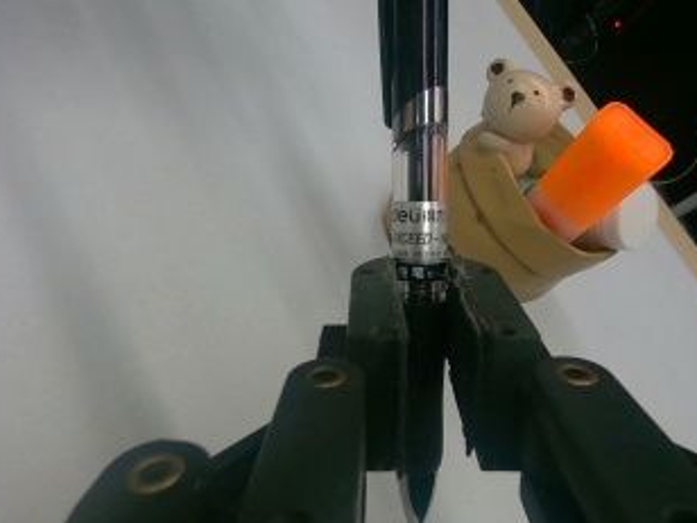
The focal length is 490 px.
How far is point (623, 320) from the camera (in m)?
0.309
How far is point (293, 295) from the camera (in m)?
0.202
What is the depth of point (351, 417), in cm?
6.0
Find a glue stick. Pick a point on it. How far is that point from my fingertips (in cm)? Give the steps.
Where the fingertips would meet: pixel (415, 299), depth ≈ 11.2 cm
Glue stick: pixel (618, 152), depth ≈ 14.3 cm
Ahead = object depth - fingertip depth = 14.3 - 11.2 = 3.1 cm
Right of the fingertips ≈ 6.2 cm
Down from the fingertips ≈ -4.1 cm
Total distance = √(ahead² + right² + down²) = √(3.1² + 6.2² + (-4.1)²) = 8.1 cm
